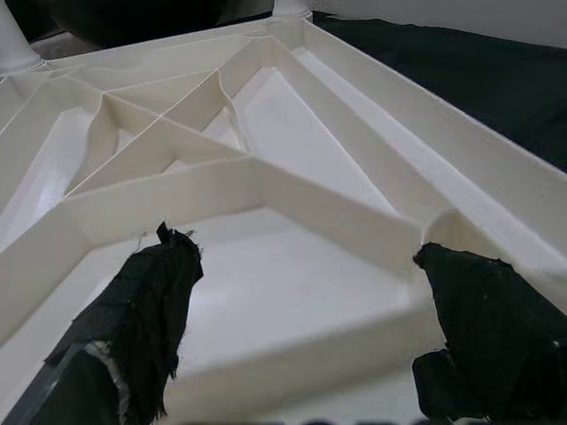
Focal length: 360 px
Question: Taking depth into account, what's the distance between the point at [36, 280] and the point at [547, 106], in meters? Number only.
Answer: 0.341

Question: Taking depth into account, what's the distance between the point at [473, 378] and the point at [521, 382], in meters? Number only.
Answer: 0.014

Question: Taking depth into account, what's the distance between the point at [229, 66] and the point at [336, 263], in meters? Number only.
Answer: 0.237

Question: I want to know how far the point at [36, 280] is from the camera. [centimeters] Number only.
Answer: 17.2

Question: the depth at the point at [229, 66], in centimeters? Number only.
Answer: 33.2

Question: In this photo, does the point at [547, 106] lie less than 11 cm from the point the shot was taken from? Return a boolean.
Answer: False

